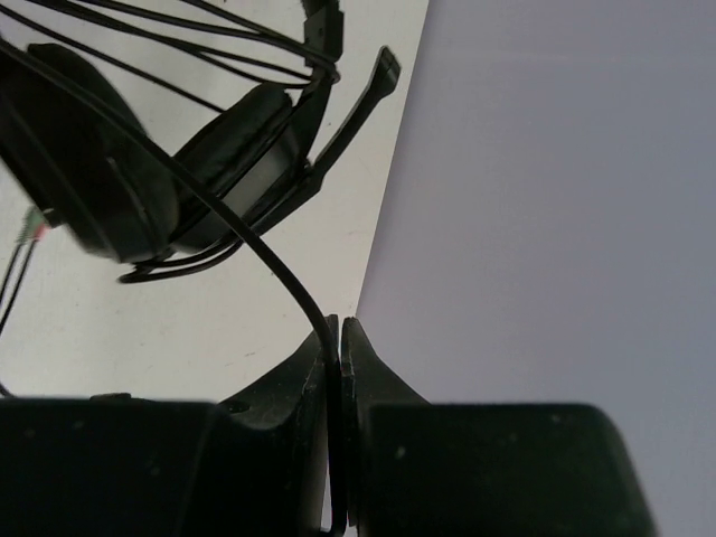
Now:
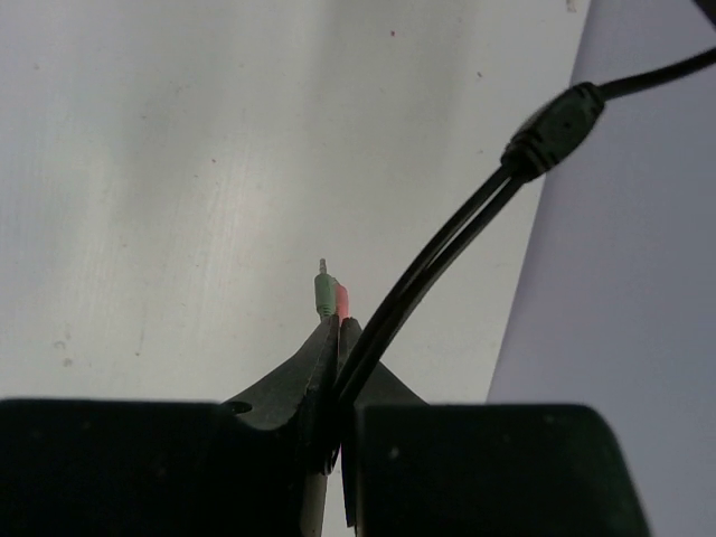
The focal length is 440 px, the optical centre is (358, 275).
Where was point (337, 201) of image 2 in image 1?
hidden
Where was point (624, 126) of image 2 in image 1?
[462, 107]
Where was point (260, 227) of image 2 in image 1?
hidden
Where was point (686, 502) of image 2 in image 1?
hidden
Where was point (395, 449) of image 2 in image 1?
on the gripper
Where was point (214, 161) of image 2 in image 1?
hidden
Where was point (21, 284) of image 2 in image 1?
out of view
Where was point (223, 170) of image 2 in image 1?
hidden
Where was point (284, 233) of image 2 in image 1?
hidden
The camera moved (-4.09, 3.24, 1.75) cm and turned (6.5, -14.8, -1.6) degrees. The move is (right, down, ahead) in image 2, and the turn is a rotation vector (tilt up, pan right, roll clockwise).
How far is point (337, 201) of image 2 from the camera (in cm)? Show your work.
In image 1: hidden, so can't triangulate
Estimated depth ~ 44.4 cm
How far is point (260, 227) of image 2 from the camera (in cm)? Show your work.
In image 1: hidden, so can't triangulate
Estimated depth ~ 39.8 cm
